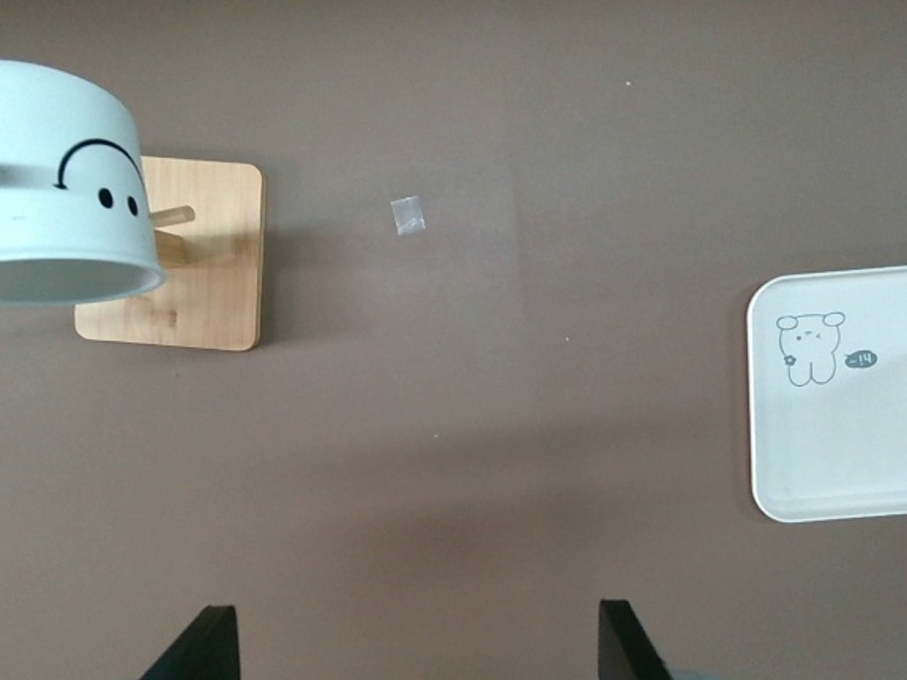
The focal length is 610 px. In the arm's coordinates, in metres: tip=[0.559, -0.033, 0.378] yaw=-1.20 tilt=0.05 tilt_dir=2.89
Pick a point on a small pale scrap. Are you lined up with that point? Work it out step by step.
Small pale scrap: at (406, 215)
Going straight down, the gripper lands at: (462, 399)
Error right in the image ~ -0.046 m
Error up in the image ~ 0.161 m
Image right, in the arm's axes = (cos(yaw), sin(yaw)) = (cos(-1.20), sin(-1.20)) = (0.362, -0.932)
Image up, in the arm's axes = (-sin(yaw), cos(yaw)) = (0.932, 0.362)
Move = error right * image right + error up * image up = -0.046 * (0.362, -0.932) + 0.161 * (0.932, 0.362) = (0.133, 0.101) m
Target = tip + move = (0.559, -0.033) + (0.133, 0.101) = (0.692, 0.068) m
Distance to move = sqrt(0.133**2 + 0.101**2) = 0.167 m
Lined up (within 0.02 m)? 0.167 >= 0.02, so no
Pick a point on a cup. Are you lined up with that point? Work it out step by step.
Cup: at (46, 190)
Going straight down, the gripper lands at: (462, 399)
Error right in the image ~ -0.162 m
Error up in the image ~ 0.134 m
Image right, in the arm's axes = (cos(yaw), sin(yaw)) = (cos(-1.20), sin(-1.20)) = (0.362, -0.932)
Image up, in the arm's axes = (-sin(yaw), cos(yaw)) = (0.932, 0.362)
Move = error right * image right + error up * image up = -0.162 * (0.362, -0.932) + 0.134 * (0.932, 0.362) = (0.066, 0.199) m
Target = tip + move = (0.559, -0.033) + (0.066, 0.199) = (0.625, 0.166) m
Distance to move = sqrt(0.066**2 + 0.199**2) = 0.210 m
Lined up (within 0.02 m)? 0.210 >= 0.02, so no
